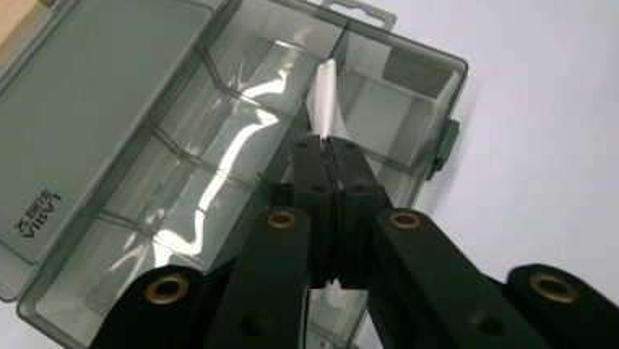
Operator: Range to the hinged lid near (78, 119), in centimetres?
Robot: 20.4 cm
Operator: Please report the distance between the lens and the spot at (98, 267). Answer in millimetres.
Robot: 182 mm
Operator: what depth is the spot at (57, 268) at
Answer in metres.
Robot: 0.157 m
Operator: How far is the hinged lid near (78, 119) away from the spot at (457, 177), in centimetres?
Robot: 22.2 cm
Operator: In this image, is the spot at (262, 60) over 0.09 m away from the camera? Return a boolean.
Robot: true
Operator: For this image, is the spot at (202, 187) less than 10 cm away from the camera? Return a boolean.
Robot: false
